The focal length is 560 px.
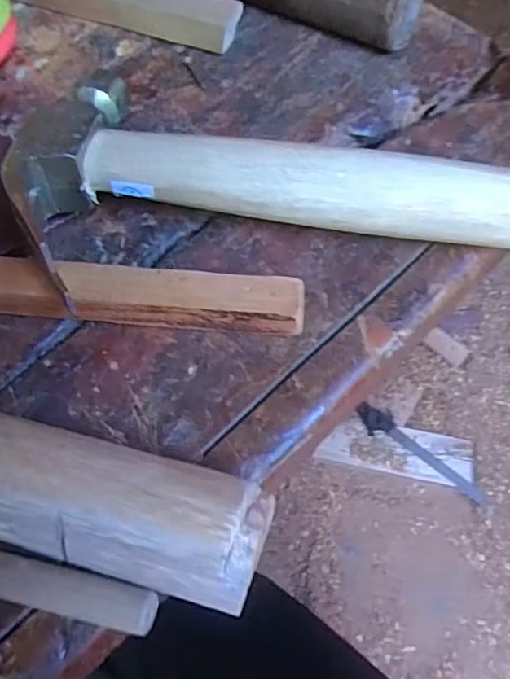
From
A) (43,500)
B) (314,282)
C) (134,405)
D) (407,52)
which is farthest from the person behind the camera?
(407,52)

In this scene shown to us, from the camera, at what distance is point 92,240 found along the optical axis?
0.242 metres

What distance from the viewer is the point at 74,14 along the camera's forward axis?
0.321m

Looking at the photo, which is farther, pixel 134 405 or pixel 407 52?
pixel 407 52

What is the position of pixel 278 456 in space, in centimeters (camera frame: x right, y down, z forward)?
(0.8, 4.0, 19.5)

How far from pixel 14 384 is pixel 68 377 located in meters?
0.020

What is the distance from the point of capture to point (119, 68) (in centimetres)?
29.5

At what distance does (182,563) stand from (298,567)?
36.54 inches

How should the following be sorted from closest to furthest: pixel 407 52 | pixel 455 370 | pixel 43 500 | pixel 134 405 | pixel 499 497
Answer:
pixel 43 500
pixel 134 405
pixel 407 52
pixel 499 497
pixel 455 370

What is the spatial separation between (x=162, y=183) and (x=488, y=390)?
108.2 centimetres

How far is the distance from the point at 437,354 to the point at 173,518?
1110 mm

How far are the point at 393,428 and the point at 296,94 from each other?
90.7cm

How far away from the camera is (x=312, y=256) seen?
0.229 metres

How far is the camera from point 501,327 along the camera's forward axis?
123.3cm

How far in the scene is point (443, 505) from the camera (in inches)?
42.11

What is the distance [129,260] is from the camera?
236mm

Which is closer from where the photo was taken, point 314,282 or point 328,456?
point 314,282

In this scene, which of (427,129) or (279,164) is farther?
(427,129)

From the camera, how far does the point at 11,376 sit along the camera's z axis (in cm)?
21.2

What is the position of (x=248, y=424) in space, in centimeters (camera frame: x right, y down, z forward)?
(-0.2, 3.0, 19.8)

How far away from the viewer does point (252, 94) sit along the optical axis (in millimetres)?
279

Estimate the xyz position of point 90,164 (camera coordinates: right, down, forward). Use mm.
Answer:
(-65, -69, 220)

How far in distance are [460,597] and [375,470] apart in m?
0.253
